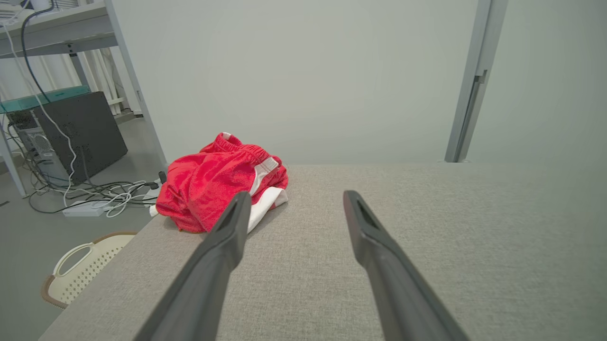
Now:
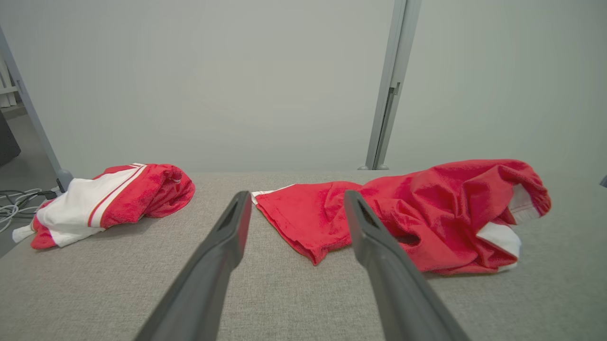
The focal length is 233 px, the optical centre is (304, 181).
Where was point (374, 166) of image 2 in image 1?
[456, 159]
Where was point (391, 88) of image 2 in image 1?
[477, 76]
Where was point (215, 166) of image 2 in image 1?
[291, 160]
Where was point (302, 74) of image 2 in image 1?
[379, 68]
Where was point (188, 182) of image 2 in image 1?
[283, 170]
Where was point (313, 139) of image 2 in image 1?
[388, 133]
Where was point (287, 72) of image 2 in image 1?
[364, 67]
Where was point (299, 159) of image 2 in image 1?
[372, 153]
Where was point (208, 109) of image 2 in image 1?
[288, 108]
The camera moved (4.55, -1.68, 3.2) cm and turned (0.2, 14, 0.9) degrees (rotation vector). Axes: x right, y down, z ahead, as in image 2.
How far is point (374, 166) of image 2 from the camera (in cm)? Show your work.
Same point in image 1: (456, 159)
Lens distortion: small
Without the rotation = (456, 159) rotated by (-0.2, -14, -0.9) degrees = (384, 161)
Disparity in x = 384 - 374 = 10 px
Pixels from centre = 384 - 304 = 80 px
Depth = (focal length × move right - pixels from centre × move ahead) / disparity = (233 × 4.55 - 80 × 3.2) / 10 = (1060.15 - 256) / 10 = 804.15 / 10 = 80.4 cm
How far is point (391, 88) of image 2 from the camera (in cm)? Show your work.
Same point in image 1: (477, 76)
Lens distortion: small
Without the rotation = (477, 76) rotated by (-0.2, -14, -0.9) degrees = (399, 89)
Disparity in x = 399 - 391 = 8 px, too small to triangulate
Depth ≈ 66.5 cm
